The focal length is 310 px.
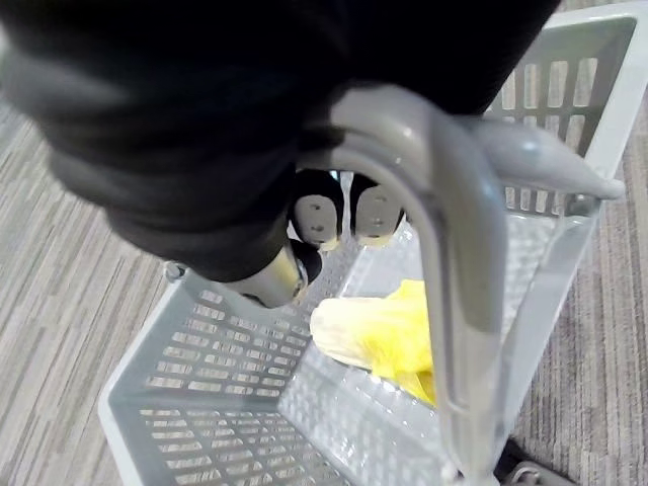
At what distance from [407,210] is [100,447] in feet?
3.40

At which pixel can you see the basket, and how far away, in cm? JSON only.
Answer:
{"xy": [203, 405], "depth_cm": 32.4}

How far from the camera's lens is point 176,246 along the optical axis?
0.236 feet

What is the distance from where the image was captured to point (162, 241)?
0.07m

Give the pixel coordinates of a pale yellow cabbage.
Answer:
(389,333)

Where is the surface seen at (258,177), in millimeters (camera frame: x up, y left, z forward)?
(16, 12, 64)

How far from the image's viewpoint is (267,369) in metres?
0.38

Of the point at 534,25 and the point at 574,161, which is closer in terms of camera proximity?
the point at 534,25

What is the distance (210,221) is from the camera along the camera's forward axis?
67 mm

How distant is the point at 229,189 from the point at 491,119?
0.190 ft

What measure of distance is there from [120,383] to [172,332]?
0.196ft

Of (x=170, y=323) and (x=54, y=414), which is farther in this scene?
(x=54, y=414)

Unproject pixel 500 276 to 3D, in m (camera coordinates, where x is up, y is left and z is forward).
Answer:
(-0.005, -0.039, 0.065)

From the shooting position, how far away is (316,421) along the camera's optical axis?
37.7 cm

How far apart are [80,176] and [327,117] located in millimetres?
48

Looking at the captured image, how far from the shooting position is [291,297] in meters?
0.11

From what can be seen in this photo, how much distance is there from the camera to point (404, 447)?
0.33 meters

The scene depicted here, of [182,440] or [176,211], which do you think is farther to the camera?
[182,440]

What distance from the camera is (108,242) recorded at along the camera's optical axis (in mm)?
1012
